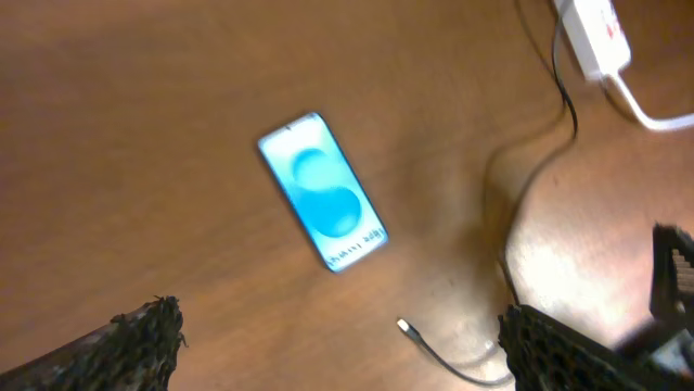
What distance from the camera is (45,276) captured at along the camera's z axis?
1.052 feet

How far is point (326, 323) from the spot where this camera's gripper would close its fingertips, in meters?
0.30

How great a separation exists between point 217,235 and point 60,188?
15.0 centimetres

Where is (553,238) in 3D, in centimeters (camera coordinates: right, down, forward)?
(26.0, 5.4, 44.3)

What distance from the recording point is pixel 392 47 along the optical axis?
0.42 metres

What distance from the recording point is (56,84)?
336mm

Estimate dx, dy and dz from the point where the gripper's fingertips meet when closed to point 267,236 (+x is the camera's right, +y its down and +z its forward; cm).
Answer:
(-8.3, 0.8, 27.2)

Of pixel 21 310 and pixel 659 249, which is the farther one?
pixel 21 310

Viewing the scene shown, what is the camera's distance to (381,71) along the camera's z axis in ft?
1.34

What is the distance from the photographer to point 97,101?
34.2 cm

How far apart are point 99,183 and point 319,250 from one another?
0.22 meters

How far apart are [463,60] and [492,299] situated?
293 mm

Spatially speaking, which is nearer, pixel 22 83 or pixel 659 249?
pixel 659 249

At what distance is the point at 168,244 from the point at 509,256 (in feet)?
1.25

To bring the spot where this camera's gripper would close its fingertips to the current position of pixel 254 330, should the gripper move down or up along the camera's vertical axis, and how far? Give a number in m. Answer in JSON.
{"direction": "down", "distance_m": 0.103}

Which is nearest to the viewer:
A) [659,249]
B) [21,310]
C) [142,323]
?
[142,323]

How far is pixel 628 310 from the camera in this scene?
46.0cm

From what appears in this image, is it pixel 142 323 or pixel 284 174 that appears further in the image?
pixel 284 174

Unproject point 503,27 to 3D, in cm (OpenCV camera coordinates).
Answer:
(20.2, -21.8, 45.2)

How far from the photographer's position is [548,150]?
0.45 metres

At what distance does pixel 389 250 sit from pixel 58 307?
325 millimetres

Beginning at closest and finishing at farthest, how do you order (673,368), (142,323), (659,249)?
1. (142,323)
2. (659,249)
3. (673,368)

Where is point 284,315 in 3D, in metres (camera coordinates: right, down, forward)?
(-0.065, 0.123, 0.364)

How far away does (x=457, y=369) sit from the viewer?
0.40m

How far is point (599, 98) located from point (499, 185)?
0.20m

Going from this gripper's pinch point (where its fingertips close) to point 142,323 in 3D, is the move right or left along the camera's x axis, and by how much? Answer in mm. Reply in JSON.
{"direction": "left", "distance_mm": 46}

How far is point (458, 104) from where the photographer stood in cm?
42.8
